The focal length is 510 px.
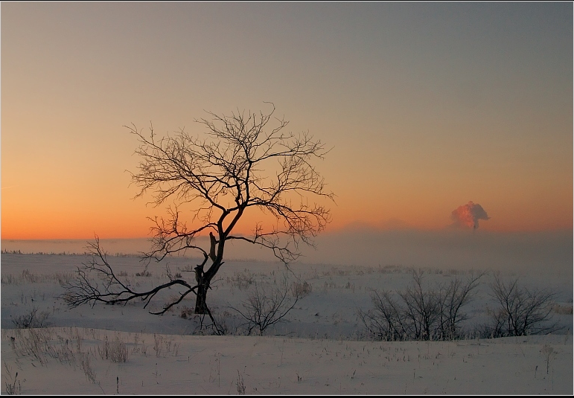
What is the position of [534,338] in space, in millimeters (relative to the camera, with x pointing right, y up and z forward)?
(6091, -3435, 12574)

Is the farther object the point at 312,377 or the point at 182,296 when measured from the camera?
the point at 182,296

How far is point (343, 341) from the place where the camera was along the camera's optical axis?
12207 millimetres

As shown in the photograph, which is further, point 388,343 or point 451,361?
point 388,343

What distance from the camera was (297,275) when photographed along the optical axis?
31209 millimetres

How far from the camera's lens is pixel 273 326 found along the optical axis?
17021 mm

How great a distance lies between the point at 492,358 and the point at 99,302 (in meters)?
13.4

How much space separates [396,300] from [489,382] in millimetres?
12526

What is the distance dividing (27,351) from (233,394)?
178 inches

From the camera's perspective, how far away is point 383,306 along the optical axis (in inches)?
660

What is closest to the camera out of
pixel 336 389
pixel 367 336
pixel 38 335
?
pixel 336 389

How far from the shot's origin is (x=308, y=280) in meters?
26.7

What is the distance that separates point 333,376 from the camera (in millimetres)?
8089

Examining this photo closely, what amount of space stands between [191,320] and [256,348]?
7.14m

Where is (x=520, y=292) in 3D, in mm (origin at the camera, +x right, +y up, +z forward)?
(7763, -3120, 16941)

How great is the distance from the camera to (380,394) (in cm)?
712

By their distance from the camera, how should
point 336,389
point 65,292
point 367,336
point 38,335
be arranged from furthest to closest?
point 65,292 > point 367,336 > point 38,335 > point 336,389

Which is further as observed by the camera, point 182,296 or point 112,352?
point 182,296

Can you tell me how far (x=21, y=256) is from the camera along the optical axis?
117ft

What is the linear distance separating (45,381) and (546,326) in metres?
14.9

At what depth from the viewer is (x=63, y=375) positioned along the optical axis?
25.6ft

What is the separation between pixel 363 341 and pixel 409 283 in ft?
46.3

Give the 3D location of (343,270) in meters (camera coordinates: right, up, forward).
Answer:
(4.07, -5.16, 36.72)
